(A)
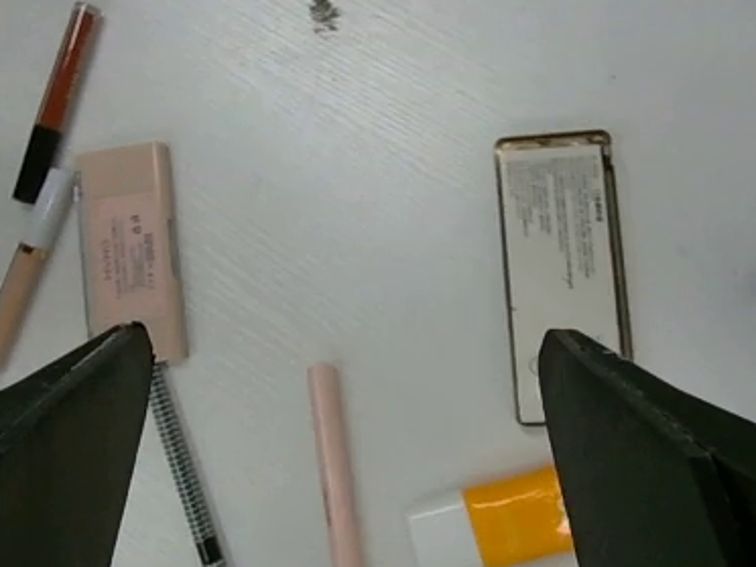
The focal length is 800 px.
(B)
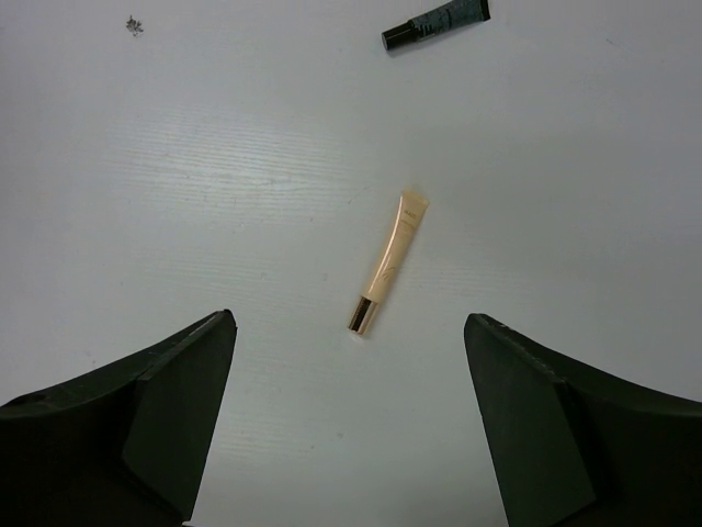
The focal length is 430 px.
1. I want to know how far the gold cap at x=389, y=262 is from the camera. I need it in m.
0.348
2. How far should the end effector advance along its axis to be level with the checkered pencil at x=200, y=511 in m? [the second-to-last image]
0.060
